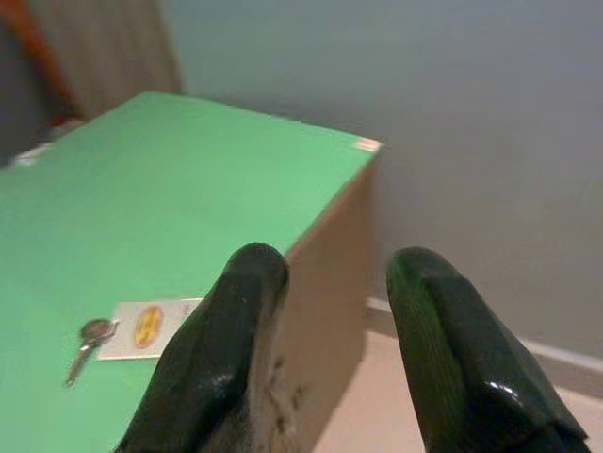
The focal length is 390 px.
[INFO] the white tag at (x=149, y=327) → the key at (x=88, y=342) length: 4.9 cm
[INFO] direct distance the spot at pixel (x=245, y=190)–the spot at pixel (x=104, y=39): 60.9 cm
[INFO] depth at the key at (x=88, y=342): 30.5 cm
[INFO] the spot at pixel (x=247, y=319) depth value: 6.6 cm
